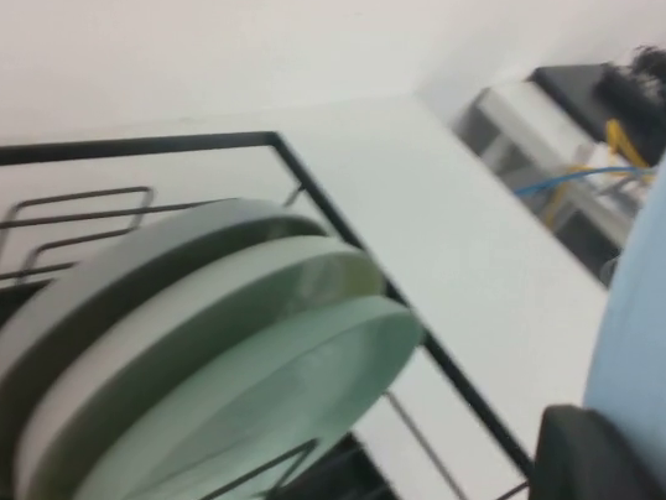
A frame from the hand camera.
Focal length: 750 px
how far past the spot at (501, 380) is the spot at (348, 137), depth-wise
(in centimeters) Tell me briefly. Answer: Approximately 16.3 cm.
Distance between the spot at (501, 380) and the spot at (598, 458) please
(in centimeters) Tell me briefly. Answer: About 54.6 cm.
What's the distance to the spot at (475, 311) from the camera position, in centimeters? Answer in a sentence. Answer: The spot at (475, 311) sits about 67.5 cm away.
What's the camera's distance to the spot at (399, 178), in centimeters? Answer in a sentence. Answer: The depth is 77.7 cm.
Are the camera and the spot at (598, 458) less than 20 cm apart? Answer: Yes.
